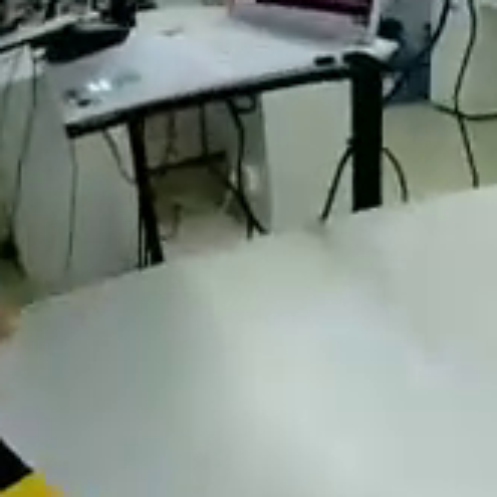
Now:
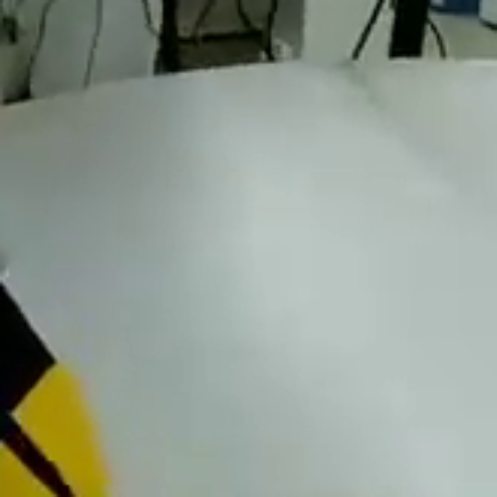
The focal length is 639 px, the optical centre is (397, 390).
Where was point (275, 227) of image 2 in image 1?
[286, 410]
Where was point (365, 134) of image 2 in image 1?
[344, 303]
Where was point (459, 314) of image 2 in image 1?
[441, 463]
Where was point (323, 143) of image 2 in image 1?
[311, 320]
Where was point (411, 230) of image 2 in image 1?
[394, 394]
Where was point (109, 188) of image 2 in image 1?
[143, 390]
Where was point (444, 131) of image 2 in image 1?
[410, 286]
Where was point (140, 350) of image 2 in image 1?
out of view
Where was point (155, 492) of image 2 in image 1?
out of view
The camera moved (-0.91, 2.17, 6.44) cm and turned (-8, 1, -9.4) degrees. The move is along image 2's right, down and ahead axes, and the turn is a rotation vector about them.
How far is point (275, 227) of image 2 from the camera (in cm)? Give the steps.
Same point in image 1: (286, 410)
Lens distortion: too large to triangulate
Depth by eye ≈ 24.4 cm
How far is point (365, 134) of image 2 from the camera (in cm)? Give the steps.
Same point in image 1: (344, 303)
Lens distortion: too large to triangulate
Depth by eye ≈ 31.8 cm
